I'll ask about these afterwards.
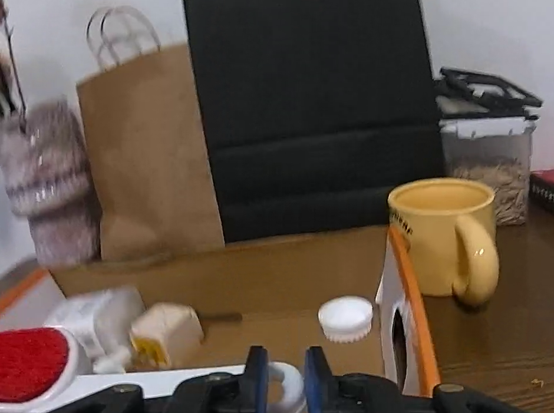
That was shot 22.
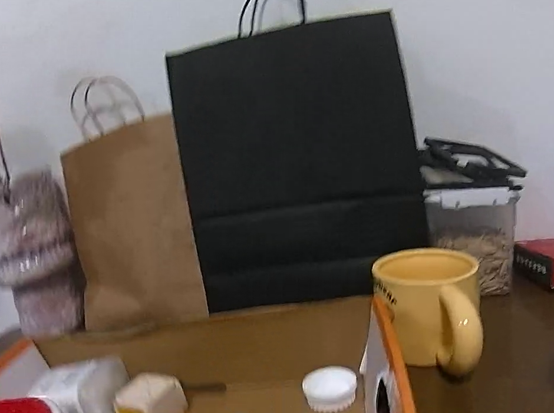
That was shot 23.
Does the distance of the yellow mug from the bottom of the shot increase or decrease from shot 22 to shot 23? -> decrease
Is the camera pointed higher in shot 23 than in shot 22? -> yes
